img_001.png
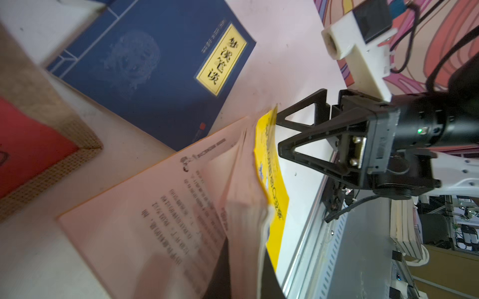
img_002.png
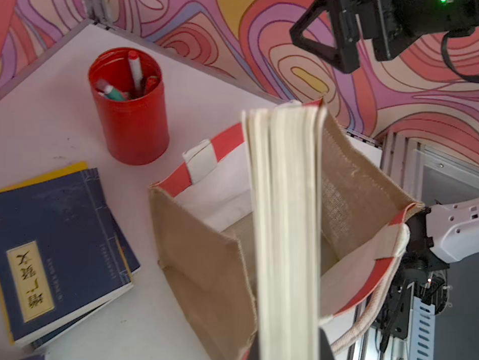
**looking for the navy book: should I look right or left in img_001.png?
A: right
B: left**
B

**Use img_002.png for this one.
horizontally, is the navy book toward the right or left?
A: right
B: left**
B

